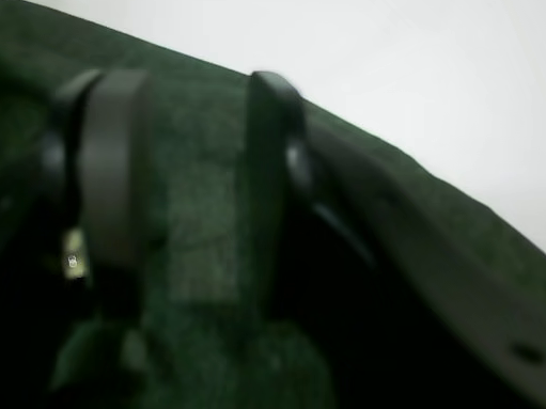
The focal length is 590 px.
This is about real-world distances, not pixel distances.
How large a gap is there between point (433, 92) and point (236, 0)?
0.073 meters

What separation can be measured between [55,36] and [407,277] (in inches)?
5.55

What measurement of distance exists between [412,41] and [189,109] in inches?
3.19

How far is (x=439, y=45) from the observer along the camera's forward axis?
0.635ft

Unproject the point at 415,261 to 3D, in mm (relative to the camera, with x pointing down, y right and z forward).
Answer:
(7, 17, 74)

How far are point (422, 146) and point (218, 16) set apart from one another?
8.2cm

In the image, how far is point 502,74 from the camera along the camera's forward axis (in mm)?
192

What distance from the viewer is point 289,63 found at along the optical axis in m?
0.196

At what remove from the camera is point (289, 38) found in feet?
0.644

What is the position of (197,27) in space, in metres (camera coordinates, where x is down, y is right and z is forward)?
(-0.062, -0.027, 0.198)

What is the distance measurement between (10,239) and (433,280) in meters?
0.052

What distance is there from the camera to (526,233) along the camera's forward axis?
19.2cm

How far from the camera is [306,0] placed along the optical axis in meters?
0.196

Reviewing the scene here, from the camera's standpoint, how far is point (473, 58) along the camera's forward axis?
193 mm

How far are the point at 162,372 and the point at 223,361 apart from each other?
0.017 m

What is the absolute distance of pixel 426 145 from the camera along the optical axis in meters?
0.194

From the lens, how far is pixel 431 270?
0.237 ft

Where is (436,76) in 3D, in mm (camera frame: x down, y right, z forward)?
(-42, 53, 193)
